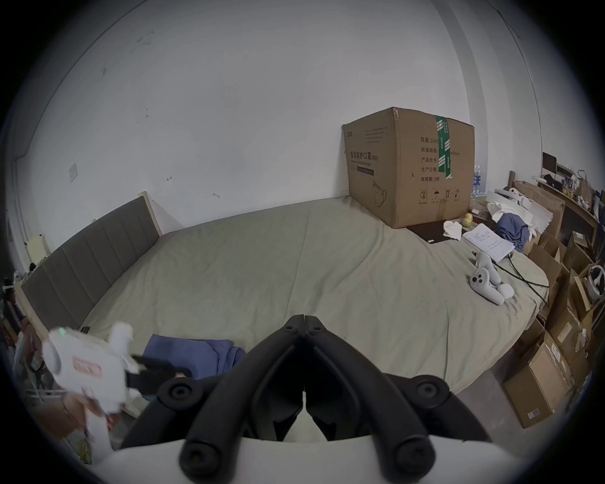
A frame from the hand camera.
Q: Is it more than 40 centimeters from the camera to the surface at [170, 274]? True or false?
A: True
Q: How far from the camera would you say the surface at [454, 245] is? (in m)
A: 0.511 meters or so.
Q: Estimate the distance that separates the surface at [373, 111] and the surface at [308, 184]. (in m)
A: Somewhere around 0.716 meters.
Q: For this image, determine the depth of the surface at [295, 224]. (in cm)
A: Somewhere near 85.9 centimeters.
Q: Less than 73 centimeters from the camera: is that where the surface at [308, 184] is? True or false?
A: False
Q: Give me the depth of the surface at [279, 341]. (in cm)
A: 7.8 centimeters.
